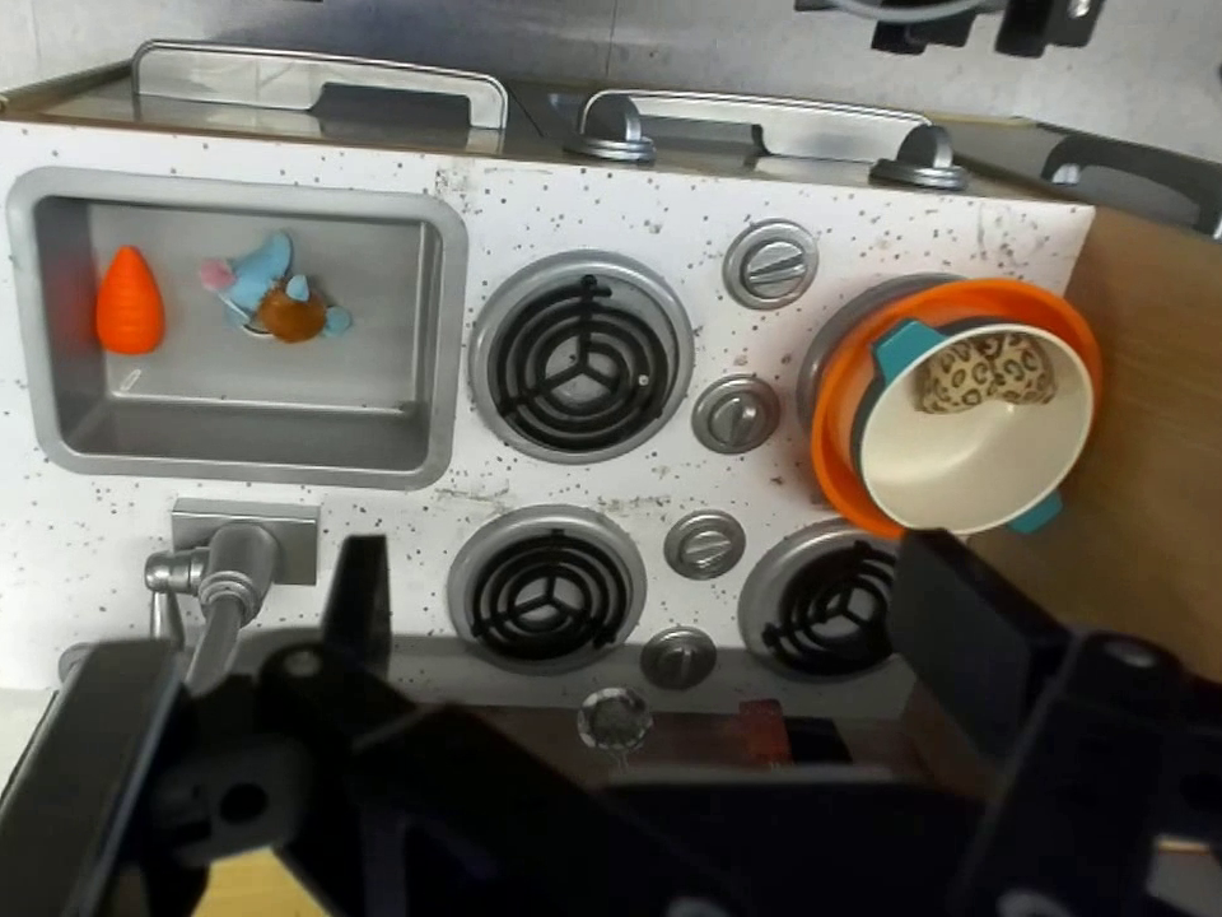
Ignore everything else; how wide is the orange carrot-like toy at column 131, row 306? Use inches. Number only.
1.7
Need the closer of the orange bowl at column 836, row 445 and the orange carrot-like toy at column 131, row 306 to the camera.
orange bowl
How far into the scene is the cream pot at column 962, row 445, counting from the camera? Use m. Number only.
0.557
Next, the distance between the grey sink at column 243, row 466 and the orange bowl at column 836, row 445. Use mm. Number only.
366
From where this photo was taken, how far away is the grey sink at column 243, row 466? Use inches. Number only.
24.0
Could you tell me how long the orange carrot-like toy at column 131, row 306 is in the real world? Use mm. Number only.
74
